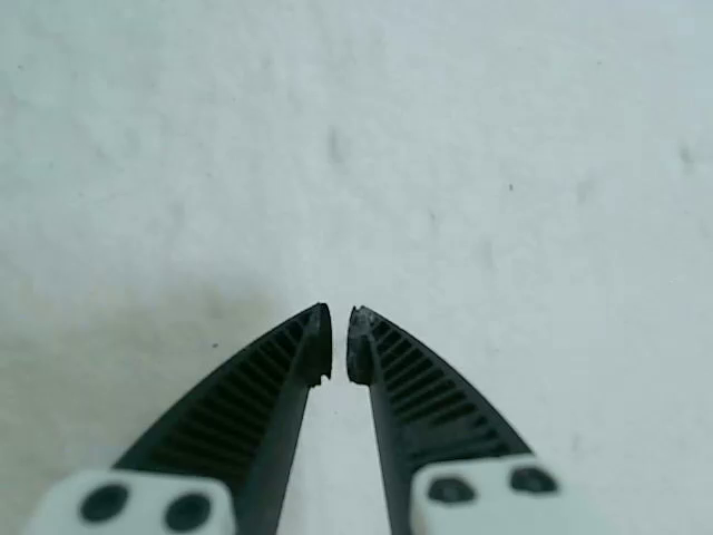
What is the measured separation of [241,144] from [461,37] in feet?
0.303

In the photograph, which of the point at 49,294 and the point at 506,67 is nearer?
the point at 49,294

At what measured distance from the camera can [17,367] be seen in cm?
12.6

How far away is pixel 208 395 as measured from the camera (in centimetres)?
9.5

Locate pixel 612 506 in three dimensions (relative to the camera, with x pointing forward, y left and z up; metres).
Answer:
(0.177, -0.091, -0.086)

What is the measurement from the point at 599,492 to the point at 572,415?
2.8cm

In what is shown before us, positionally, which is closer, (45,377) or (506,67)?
(45,377)

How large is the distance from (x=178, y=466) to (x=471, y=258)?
0.394 feet

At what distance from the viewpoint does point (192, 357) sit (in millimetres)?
139

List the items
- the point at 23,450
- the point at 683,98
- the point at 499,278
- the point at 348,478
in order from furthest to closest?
the point at 683,98 > the point at 499,278 > the point at 348,478 > the point at 23,450

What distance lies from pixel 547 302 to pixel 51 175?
16.0 cm

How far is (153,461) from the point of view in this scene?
81 mm

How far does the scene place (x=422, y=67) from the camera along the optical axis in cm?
17.7

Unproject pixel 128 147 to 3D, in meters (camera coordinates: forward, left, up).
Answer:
(0.141, 0.062, 0.031)

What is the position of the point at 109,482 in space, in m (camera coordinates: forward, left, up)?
(0.072, 0.034, -0.032)

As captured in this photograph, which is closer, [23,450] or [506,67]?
[23,450]

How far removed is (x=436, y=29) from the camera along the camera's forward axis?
0.595ft

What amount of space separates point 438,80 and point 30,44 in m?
0.125

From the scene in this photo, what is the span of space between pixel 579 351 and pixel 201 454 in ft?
0.477

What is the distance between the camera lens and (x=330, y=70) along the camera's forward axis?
0.165m

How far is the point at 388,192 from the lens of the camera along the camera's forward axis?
166 mm

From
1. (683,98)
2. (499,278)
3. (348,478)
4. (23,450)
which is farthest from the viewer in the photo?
(683,98)

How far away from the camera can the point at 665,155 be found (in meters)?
0.210
